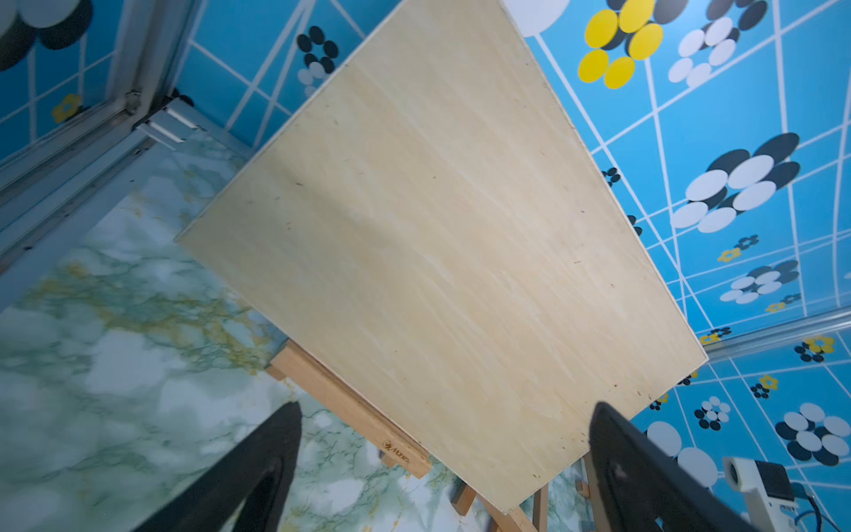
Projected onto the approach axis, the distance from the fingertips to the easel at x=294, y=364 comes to 0.140 m.
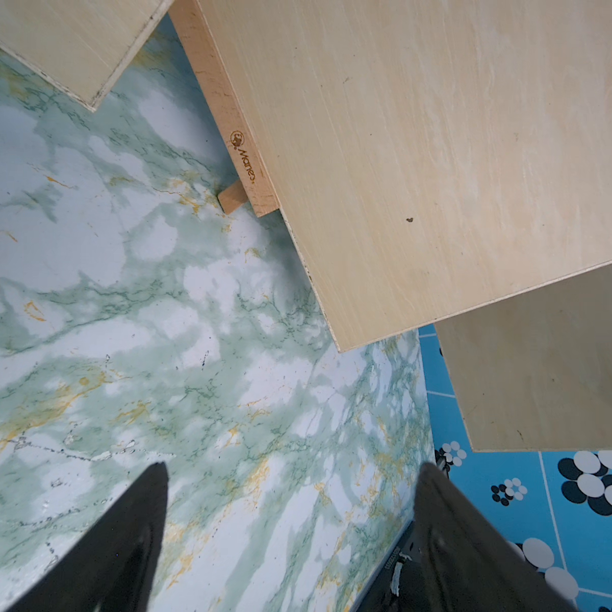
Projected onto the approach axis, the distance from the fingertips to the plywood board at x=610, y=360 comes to 0.197 m.
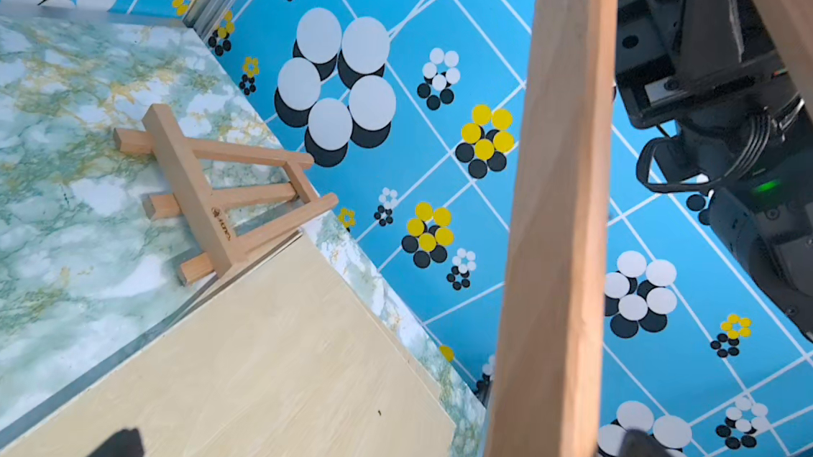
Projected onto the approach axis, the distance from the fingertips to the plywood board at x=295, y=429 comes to 0.248 m.
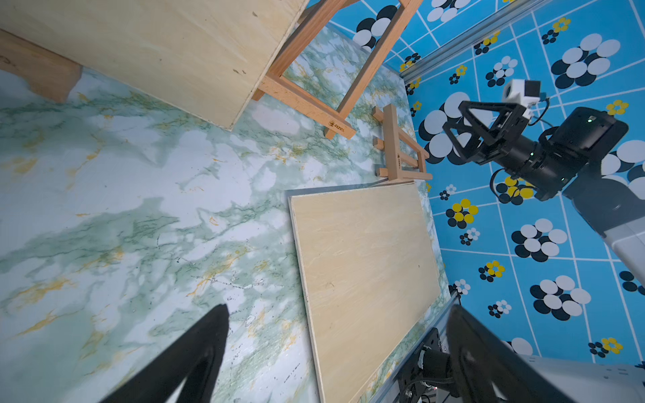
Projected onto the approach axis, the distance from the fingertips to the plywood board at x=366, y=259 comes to 0.288 m.
